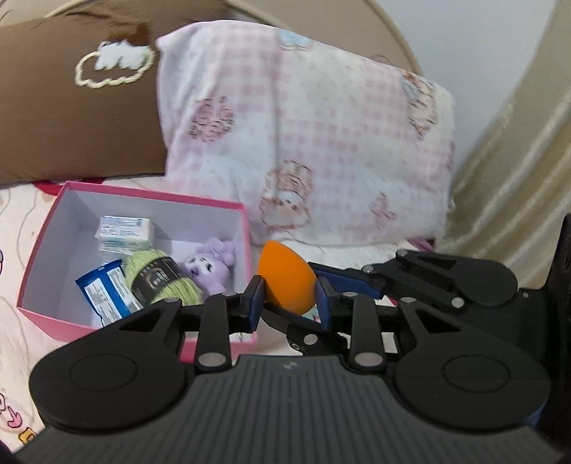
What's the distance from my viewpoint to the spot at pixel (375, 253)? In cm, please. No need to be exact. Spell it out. Fifty-three centimetres.
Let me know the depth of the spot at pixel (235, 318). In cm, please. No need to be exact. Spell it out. Ten centimetres.
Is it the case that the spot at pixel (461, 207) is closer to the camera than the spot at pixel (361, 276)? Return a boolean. False
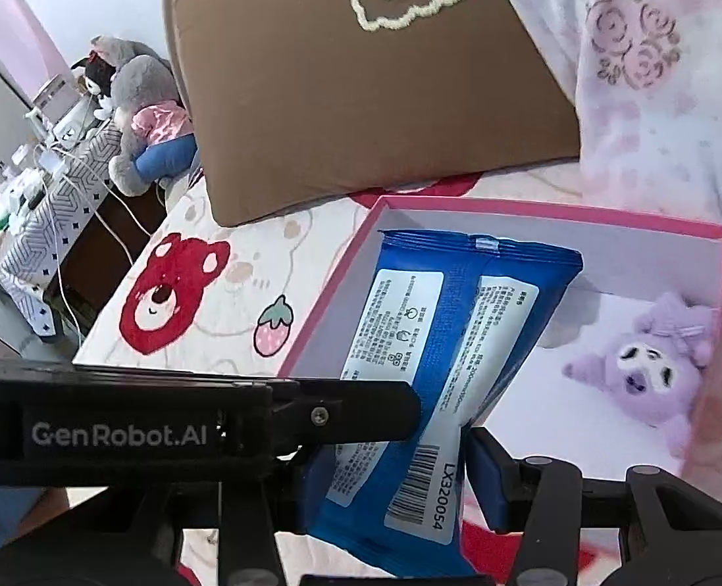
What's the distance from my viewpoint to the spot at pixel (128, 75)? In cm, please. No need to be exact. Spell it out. Ninety-five centimetres.
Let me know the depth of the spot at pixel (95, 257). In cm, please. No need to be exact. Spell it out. One hundred ten centimetres.
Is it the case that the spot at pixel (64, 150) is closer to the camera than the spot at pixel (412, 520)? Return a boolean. False
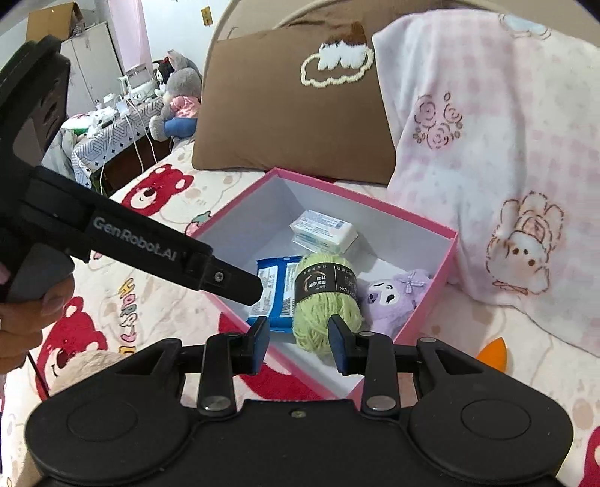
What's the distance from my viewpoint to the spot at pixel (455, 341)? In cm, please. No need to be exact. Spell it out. Twenty-six centimetres.
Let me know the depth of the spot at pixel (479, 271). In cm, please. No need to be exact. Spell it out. Twenty-six centimetres.
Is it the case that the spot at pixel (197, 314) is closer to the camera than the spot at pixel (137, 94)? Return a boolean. True
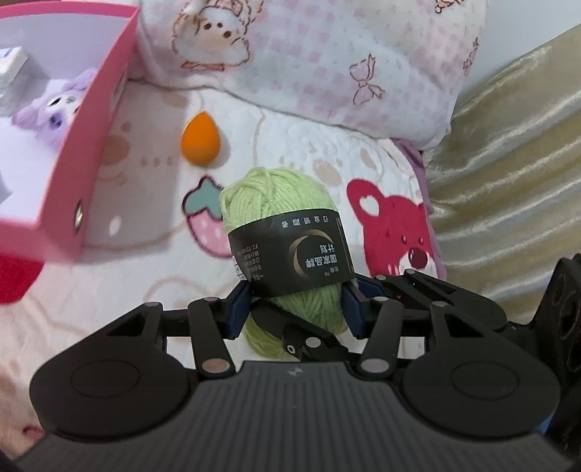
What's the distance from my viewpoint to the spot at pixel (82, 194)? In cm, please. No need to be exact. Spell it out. Fifteen centimetres.
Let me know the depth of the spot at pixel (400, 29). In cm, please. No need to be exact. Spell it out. Twenty-seven centimetres.
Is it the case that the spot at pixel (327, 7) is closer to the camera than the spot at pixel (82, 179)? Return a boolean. False
